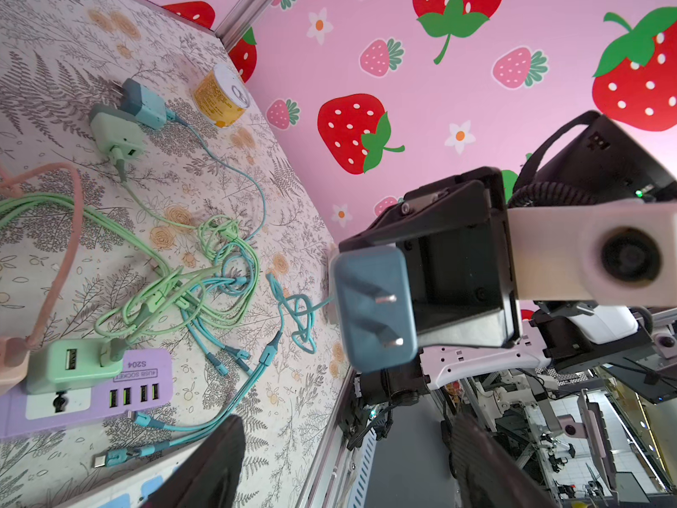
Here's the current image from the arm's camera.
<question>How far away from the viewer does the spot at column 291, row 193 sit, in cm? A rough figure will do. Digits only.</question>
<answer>67</answer>
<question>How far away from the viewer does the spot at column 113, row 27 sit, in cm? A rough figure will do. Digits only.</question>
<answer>44</answer>
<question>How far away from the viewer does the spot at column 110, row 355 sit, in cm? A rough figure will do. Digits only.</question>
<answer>19</answer>
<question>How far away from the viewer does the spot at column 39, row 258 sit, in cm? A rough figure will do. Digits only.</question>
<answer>26</answer>
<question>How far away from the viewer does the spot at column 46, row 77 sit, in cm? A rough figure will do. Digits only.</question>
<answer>33</answer>
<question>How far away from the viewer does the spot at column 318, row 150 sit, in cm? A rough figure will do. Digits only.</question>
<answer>76</answer>
